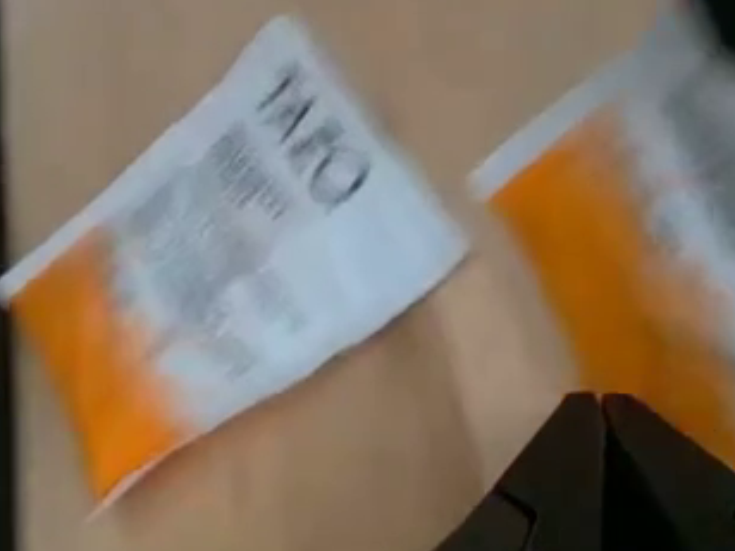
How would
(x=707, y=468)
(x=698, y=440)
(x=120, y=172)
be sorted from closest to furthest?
1. (x=707, y=468)
2. (x=698, y=440)
3. (x=120, y=172)

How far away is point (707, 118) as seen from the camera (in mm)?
112

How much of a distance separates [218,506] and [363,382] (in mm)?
35

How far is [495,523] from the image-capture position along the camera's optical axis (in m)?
0.07

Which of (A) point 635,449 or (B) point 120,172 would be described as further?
(B) point 120,172

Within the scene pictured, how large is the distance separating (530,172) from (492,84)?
20mm

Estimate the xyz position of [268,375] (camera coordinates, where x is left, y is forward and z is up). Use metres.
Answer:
(0.016, 0.142, -0.018)

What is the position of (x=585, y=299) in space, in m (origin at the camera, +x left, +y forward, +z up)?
(-0.034, 0.116, -0.004)

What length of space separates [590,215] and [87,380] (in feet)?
0.33

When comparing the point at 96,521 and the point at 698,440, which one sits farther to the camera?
the point at 96,521

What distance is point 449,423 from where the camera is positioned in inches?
4.88

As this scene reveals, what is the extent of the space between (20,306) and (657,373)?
5.18 inches

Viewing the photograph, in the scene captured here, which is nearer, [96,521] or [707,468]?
[707,468]

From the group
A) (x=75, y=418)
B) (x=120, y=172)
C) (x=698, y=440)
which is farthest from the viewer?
(x=120, y=172)

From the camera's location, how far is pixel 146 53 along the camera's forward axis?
0.19m

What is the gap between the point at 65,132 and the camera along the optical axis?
0.19 meters

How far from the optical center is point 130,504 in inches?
6.00

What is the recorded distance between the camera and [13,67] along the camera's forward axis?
21.1cm

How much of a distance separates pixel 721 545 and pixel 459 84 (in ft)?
0.34

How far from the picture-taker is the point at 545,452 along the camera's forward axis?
8.1 centimetres

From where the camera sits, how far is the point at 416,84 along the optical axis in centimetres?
14.7

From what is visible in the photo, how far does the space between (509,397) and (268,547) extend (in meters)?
0.05

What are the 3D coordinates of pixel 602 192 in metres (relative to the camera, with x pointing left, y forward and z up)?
(-0.038, 0.119, 0.013)
